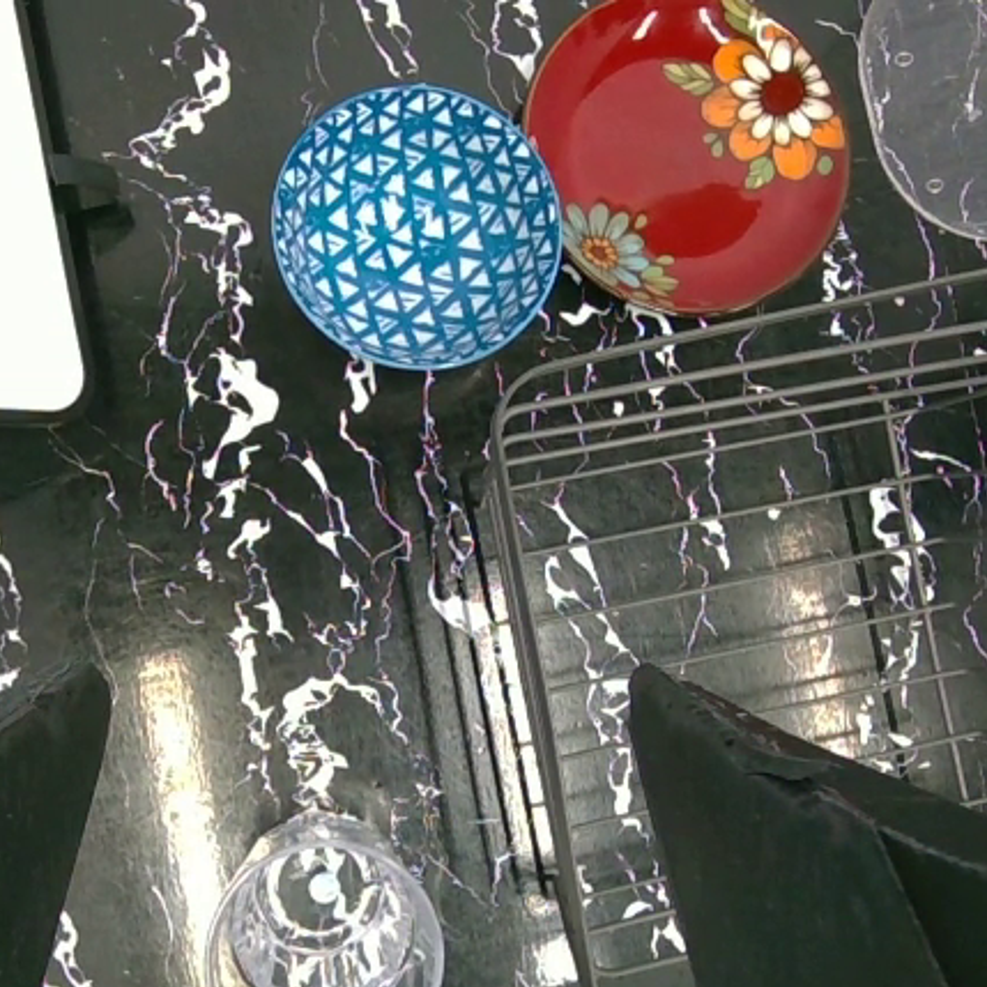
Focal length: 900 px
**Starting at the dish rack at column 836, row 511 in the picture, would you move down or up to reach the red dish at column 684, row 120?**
up

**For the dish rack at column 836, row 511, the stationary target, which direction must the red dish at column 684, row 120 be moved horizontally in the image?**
right

